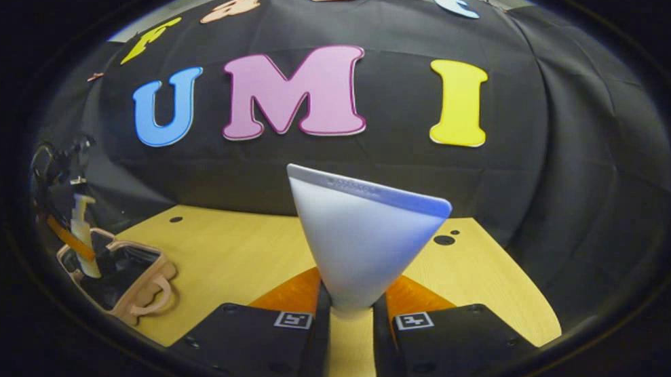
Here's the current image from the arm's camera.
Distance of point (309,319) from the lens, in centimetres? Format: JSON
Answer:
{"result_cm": 6.8}
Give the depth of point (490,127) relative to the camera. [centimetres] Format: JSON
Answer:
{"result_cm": 42.6}
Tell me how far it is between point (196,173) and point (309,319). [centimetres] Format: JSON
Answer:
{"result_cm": 71.9}
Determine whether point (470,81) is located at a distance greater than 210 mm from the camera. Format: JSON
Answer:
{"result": true}
